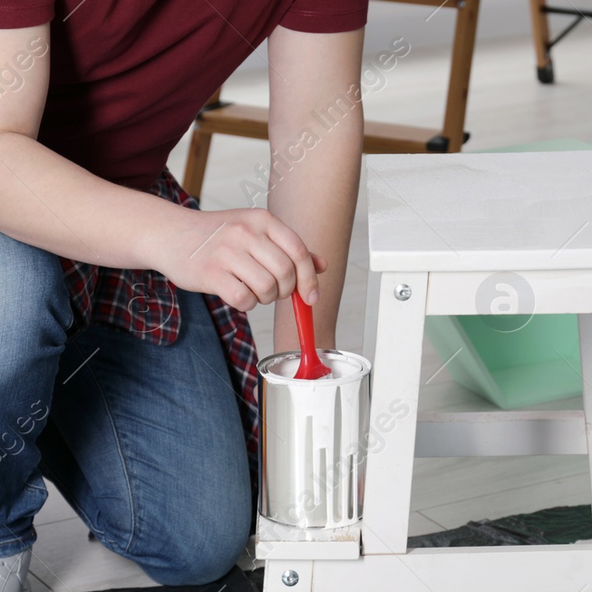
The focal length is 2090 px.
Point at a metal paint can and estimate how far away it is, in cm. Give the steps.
Position in the image: (315, 441)
Edge pixels: (309, 527), (321, 350)
Span in pixels = √((321 − 309)² + (527 − 350)²) = 177 px
Actual span ≈ 15.1 cm
Distance = focal length × actual span / span in pixels = 2090 × 15.1 / 177 = 178.3 cm
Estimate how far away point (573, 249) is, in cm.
172.8
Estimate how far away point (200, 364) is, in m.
2.248
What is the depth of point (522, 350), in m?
2.876
